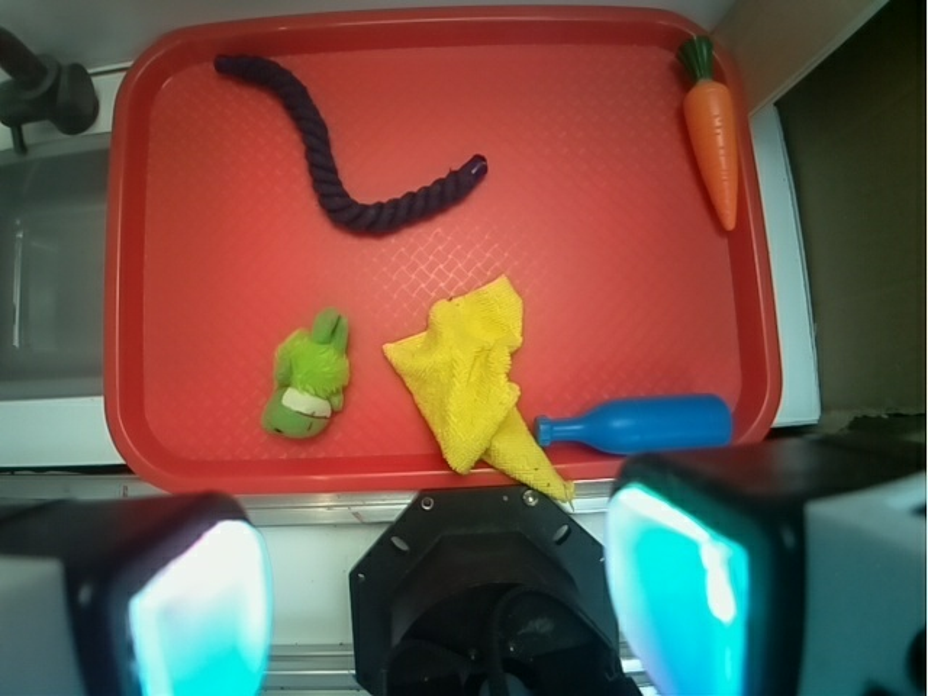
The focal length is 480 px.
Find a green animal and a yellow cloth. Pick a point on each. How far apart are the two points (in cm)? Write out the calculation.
Green animal: at (308, 379), depth ≈ 26.4 cm
Yellow cloth: at (473, 370), depth ≈ 25.8 cm
Difference in the image plane ≈ 9.1 cm
Depth difference = 26.4 − 25.8 = 0.6 cm
Distance = √(difference in the image plane² + depth difference²) = √(9.1² + 0.6²) = 9.1 cm
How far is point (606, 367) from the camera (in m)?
0.296
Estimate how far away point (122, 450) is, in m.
0.273
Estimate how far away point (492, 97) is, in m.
0.313
